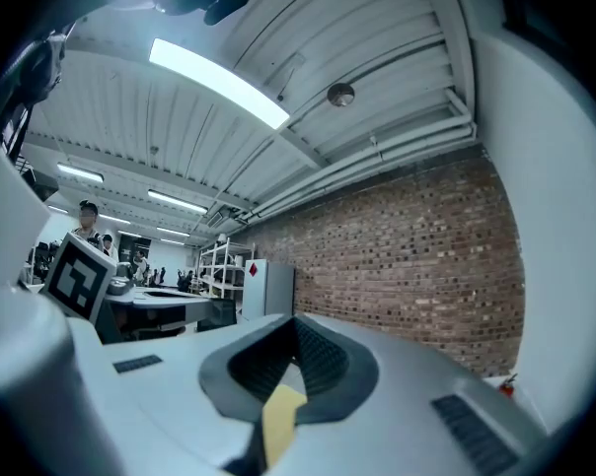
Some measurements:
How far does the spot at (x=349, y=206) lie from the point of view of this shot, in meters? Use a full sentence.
The estimated depth of the spot at (x=349, y=206) from the camera is 1.76 m.
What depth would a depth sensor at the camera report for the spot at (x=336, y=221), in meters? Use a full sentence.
The range from the camera to the spot at (x=336, y=221) is 1.85 m.
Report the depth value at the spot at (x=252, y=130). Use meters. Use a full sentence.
Relative to the camera, the spot at (x=252, y=130) sits at a depth of 1.41 m.
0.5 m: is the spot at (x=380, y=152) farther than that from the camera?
yes
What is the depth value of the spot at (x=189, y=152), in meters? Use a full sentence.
Along the camera's viewing axis, the spot at (x=189, y=152) is 1.61 m out.
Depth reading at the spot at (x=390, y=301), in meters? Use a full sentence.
The distance between the lens and the spot at (x=390, y=301) is 1.24 m.
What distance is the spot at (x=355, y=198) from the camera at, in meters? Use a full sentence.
The distance between the lens and the spot at (x=355, y=198) is 1.73 m.
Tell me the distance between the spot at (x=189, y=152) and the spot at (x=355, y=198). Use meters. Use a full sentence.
distance from the spot at (x=189, y=152) to the spot at (x=355, y=198) is roughly 2.28 m
